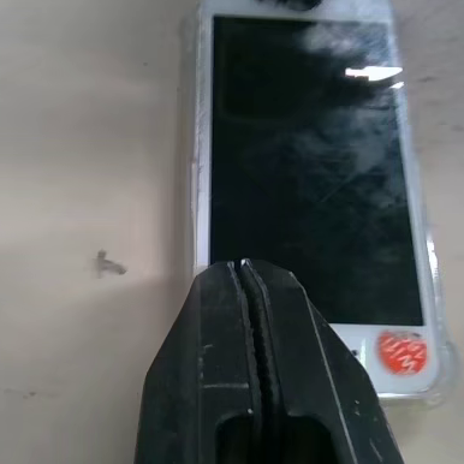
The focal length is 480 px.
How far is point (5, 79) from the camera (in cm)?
13.5
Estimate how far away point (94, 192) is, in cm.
12.3
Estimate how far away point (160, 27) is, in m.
0.145
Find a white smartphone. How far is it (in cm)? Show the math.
Pixel: (307, 174)
Edges: (190, 207), (418, 172)
Size in the image = √((418 - 190)² + (207 - 172)²) = 231 px
Real size ≈ 5.9 cm
Depth = focal length × real size / size in the image = 480 × 5.9 / 231 = 12.3 cm
